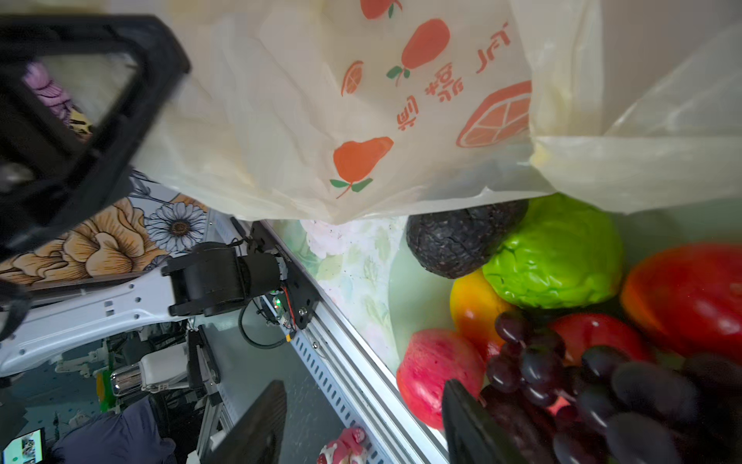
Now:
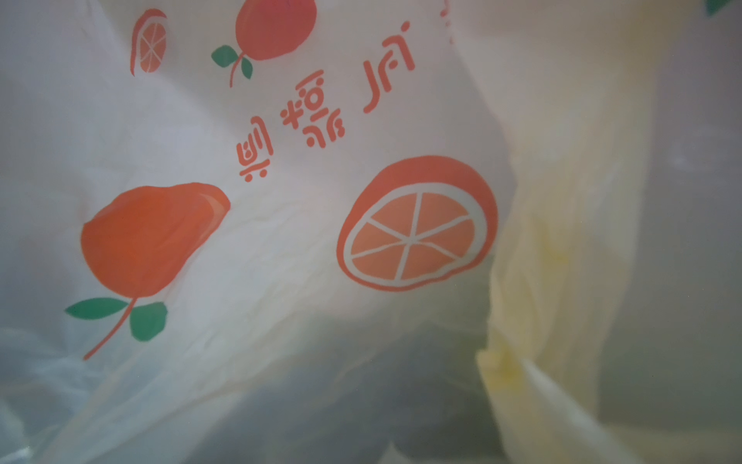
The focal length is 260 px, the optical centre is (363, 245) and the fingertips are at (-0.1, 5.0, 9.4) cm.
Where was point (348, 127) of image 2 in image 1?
[465, 84]
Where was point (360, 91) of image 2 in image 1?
[474, 64]
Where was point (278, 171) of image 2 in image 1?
[421, 120]
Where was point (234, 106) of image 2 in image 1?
[397, 95]
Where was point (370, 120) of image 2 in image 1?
[480, 76]
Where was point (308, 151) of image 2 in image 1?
[440, 104]
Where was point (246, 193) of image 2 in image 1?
[402, 135]
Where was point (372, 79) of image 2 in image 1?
[482, 57]
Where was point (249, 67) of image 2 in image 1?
[408, 73]
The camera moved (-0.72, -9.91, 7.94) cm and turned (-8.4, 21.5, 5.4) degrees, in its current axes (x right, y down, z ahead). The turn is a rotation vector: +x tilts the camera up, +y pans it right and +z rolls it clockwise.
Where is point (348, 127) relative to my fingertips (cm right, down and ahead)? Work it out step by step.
In image 1: (465, 84)
Lens distortion: small, but non-square pixels can throw off triangulation
Depth ~ 13.2 cm
Right of the camera ~ -0.8 cm
Down from the camera ~ -5.6 cm
Offset = (right, down, depth) - fingertips = (-0.8, -5.6, 13.2) - (-0.1, 5.0, 9.4) = (-0.7, -10.6, 3.8) cm
If I closed now, would that point be between the fingertips? no
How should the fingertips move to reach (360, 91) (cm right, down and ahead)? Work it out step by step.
In image 1: (474, 64)
Lens distortion: small, but non-square pixels can throw off triangulation
Depth ~ 13.1 cm
Right of the camera ~ -0.2 cm
Down from the camera ~ -7.3 cm
Offset = (right, down, depth) - fingertips = (-0.2, -7.3, 13.1) - (-0.1, 5.0, 9.4) = (-0.1, -12.3, 3.7) cm
If I closed now, would that point be between the fingertips? no
